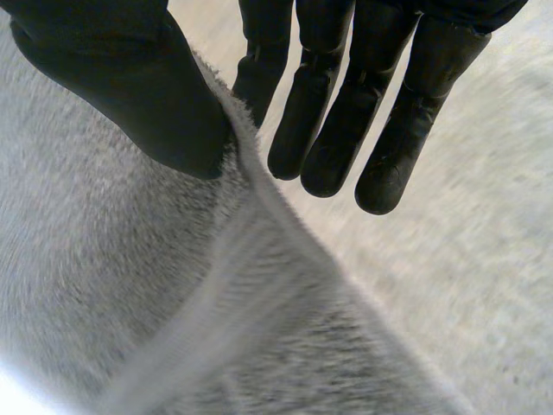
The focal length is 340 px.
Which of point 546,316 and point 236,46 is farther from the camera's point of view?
point 236,46

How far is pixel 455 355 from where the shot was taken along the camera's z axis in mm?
604

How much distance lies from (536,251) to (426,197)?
7.36 inches

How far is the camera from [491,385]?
22.94 inches

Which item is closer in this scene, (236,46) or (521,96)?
(521,96)

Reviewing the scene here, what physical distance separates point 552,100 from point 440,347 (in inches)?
17.80

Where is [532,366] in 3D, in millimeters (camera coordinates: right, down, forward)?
(428, 267, 558)

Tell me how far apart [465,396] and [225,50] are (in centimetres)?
85.0

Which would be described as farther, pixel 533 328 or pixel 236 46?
pixel 236 46

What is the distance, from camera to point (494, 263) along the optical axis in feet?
1.883

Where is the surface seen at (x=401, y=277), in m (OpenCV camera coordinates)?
(0.240, 0.136, 0.638)

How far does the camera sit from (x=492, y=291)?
57.6 cm

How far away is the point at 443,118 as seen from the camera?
596mm

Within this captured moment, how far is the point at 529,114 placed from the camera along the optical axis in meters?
0.545

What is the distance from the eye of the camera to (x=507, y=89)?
556 mm

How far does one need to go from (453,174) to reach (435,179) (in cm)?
2.9

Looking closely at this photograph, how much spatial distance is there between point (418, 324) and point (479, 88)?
431mm

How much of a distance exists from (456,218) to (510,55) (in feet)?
0.917

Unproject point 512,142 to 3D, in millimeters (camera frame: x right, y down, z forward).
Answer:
(395, -103, 556)

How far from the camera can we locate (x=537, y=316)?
55.2 centimetres

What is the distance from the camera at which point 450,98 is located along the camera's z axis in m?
0.590
